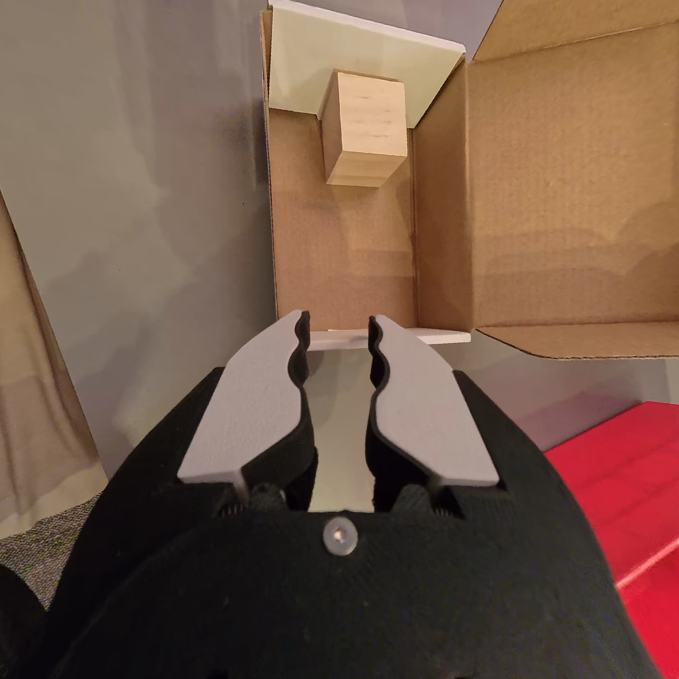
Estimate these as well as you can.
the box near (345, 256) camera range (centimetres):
19.7
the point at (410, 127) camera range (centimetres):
19.8
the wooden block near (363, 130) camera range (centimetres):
15.4
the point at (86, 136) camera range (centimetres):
15.6
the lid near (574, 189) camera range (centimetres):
14.7
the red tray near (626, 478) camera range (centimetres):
19.2
